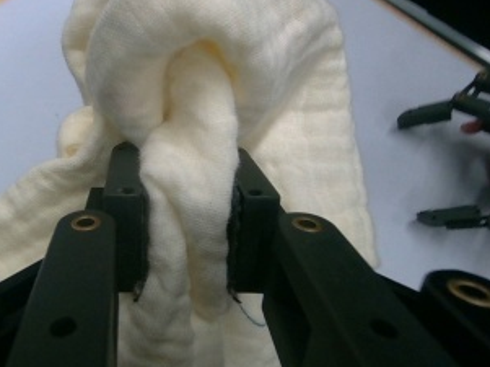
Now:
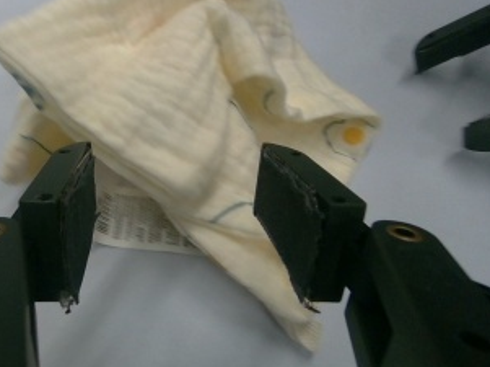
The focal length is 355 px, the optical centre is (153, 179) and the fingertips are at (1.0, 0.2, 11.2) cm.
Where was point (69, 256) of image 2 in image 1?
[215, 297]
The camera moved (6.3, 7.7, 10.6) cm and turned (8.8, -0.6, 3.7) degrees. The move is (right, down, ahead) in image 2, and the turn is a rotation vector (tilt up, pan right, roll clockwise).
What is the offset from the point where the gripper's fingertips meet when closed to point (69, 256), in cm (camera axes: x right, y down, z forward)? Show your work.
Match in image 1: (215, 297)
Lens distortion: small
Corrected for the turn = (215, 297) rotated by (-8.8, 0.6, -3.7) degrees = (233, 357)
Disparity in x = 233 - 69 = 164 px
Pixels from centre = 233 - 153 = 80 px
Depth = (focal length * move right - pixels from centre * move ahead) / disparity = (355 * 6.3 - 80 * 10.6) / 164 = (2236.5 - 848) / 164 = 1388.5 / 164 = 8.5 cm
Right of the camera = (x - centre x) * depth / focal length = (69 - 153) * 8.5 / 355 = -2.0 cm
Down from the camera = (y - centre y) * depth / focal length = (256 - 179) * 8.5 / 355 = 1.8 cm
Offset = (right, down, depth) - fingertips = (-2.0, 1.8, 8.5) - (1.0, 0.2, 11.2) = (-3.0, 1.6, -2.7) cm
Between the fingers? maybe
